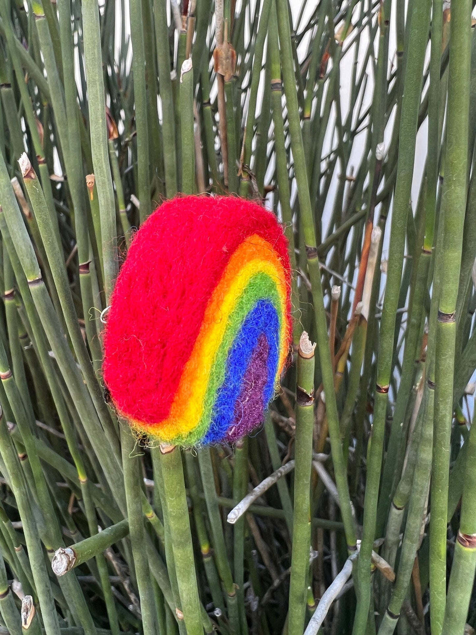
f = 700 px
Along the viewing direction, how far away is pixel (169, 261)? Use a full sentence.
Relative to the camera, pixel (169, 261) sits at a depth of 133 mm.
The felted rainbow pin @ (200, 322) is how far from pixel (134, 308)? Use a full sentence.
The felted rainbow pin @ (200, 322) lies at a distance from pixel (134, 308) of about 13 mm.
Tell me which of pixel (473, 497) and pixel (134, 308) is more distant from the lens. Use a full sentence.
In terms of distance to the camera, between pixel (473, 497) and pixel (134, 308) the larger belongs to pixel (473, 497).
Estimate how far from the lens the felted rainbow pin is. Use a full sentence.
The scene depth at the felted rainbow pin is 131 mm.
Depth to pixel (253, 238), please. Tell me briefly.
Along the camera's viewing axis, pixel (253, 238) is 141 mm out.
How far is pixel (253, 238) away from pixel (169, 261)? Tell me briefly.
The 3D distance between pixel (253, 238) and pixel (169, 261) comes to 19 mm.
